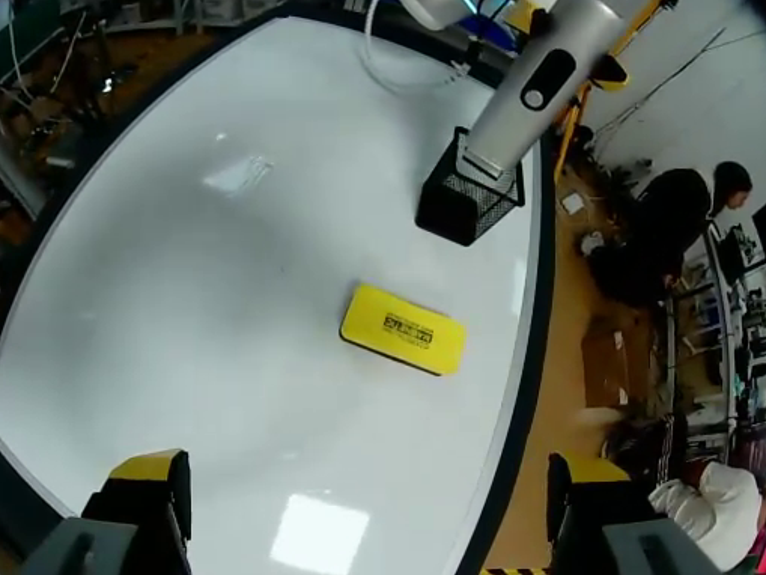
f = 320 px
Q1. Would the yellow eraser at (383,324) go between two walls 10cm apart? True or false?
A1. True.

